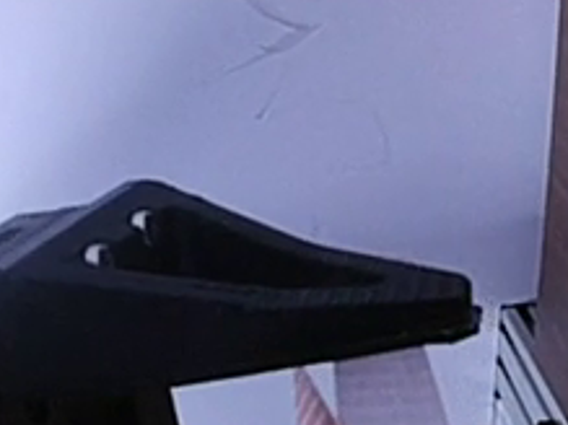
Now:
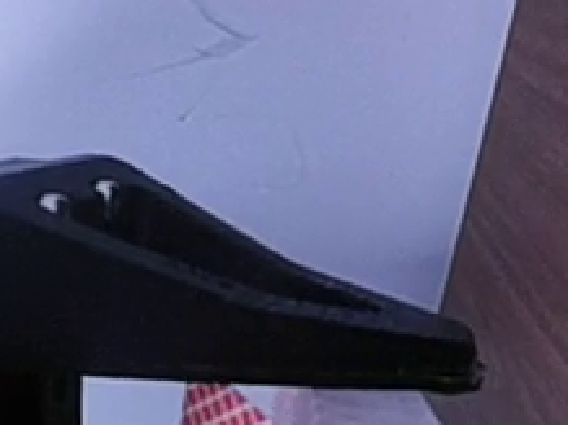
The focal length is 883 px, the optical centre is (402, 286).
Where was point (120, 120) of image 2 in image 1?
[199, 127]
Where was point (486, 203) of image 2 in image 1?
[566, 154]
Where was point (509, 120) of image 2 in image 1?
out of view
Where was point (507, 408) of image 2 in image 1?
out of view
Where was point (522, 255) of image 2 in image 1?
out of view
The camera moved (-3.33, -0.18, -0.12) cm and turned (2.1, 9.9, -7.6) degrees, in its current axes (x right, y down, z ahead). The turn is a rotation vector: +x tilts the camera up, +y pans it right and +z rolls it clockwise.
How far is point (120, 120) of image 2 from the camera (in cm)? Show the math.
In image 1: (199, 127)
Lens distortion: too large to triangulate
Depth ≈ 51.7 cm
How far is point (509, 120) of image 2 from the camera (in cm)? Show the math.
In image 1: out of view, so can't triangulate
Depth ≈ 48.0 cm
